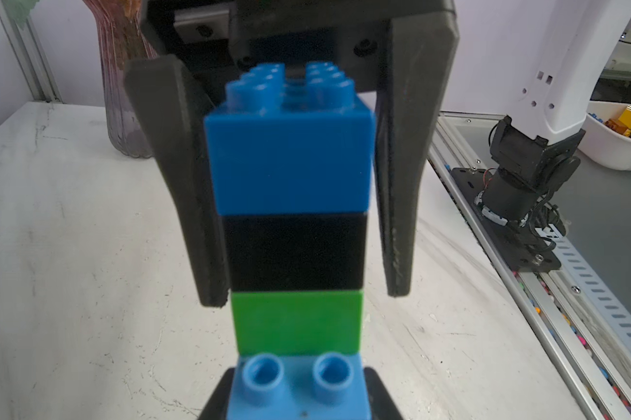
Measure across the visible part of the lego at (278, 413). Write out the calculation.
True size ≈ 3.2 cm
Edges: (226, 414), (370, 413)
Apparent size = √((370 - 226)² + (414 - 413)²) = 144 px
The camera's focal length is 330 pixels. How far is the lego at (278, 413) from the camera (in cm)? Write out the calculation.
Distance from the camera = focal length × true size / apparent size = 330 × 3.2 / 144 = 7.3 cm
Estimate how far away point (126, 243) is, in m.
0.385
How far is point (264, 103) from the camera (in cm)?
6.5
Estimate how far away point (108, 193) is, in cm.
44.0
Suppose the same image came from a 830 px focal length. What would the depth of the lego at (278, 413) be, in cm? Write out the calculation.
Distance from the camera = focal length × true size / apparent size = 830 × 3.2 / 144 = 18.4 cm
